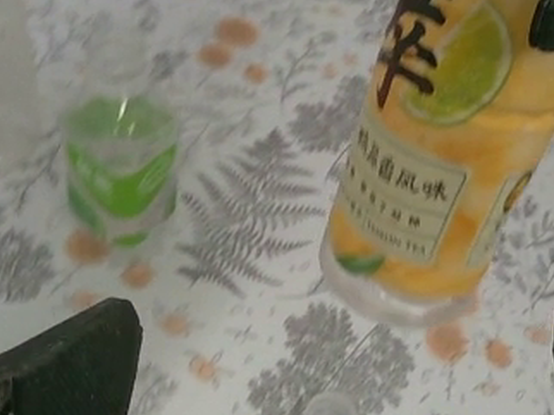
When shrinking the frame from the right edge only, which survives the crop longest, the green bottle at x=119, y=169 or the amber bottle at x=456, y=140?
The green bottle.
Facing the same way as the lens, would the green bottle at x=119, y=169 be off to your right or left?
Left.
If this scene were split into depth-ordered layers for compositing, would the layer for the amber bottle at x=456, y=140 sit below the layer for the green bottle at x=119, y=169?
No.
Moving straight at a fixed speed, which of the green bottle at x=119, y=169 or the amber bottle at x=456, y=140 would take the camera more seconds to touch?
The green bottle.
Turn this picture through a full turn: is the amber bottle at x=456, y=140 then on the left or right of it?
Right.
